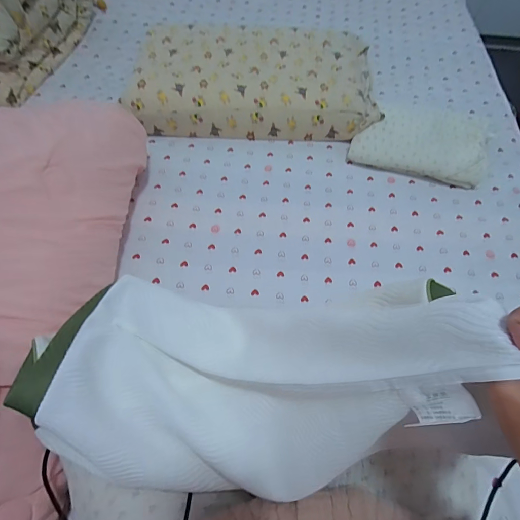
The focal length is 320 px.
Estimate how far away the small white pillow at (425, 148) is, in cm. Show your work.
Edge pixels: (353, 136), (487, 166)
True span: about 33.3 cm
Span in the image = sqrt((487 - 353)^2 + (166 - 136)^2) = 137 px
Depth = focal length * true span / span in the image = 320 * 33.3 / 137 = 77.8 cm
